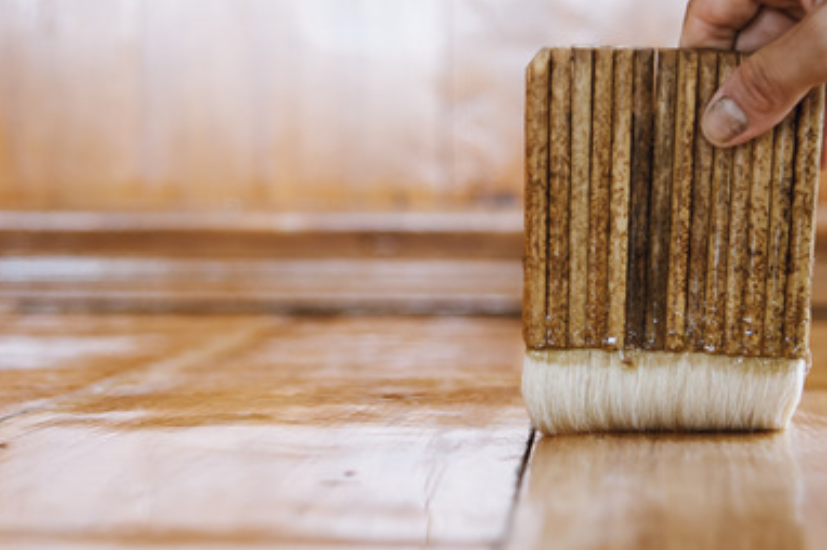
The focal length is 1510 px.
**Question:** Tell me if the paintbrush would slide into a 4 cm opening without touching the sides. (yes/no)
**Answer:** No

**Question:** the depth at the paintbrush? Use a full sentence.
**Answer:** The paintbrush is at a depth of 52.0 cm.

